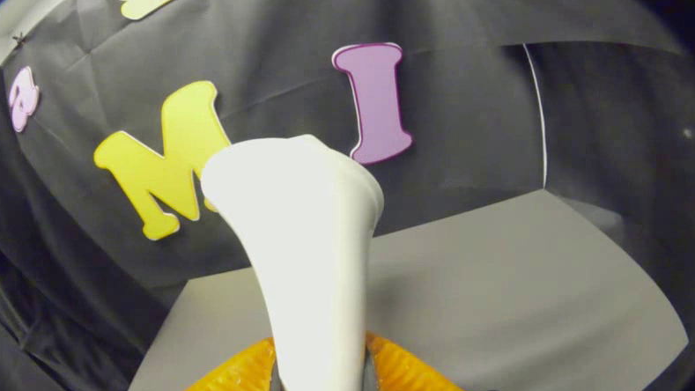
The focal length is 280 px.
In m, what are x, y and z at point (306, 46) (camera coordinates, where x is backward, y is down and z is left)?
(-0.482, -0.341, 0.072)

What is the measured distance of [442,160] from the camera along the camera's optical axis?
620 millimetres

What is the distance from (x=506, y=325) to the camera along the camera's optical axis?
0.154 metres

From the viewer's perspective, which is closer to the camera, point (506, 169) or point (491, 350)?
point (491, 350)

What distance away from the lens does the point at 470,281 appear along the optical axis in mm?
206

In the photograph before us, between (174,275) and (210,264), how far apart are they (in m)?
0.122

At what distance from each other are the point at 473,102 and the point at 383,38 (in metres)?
0.238

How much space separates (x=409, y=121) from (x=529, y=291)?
1.575ft

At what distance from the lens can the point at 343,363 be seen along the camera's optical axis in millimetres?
96

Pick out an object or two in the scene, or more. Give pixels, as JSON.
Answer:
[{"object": "dark garment", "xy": [10, 253]}, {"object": "cream-white garment steamer", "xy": [307, 278]}]

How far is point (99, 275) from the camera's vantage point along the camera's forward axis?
23.4 cm

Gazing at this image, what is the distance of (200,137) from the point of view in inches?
20.35

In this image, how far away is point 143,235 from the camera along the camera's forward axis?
1.873ft

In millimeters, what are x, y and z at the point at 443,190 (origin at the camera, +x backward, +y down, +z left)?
(-667, -17, -234)

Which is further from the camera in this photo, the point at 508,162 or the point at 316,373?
the point at 508,162

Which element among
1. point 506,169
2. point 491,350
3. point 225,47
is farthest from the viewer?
point 506,169

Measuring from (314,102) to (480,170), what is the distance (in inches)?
16.23

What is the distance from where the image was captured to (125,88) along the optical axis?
44.1 cm
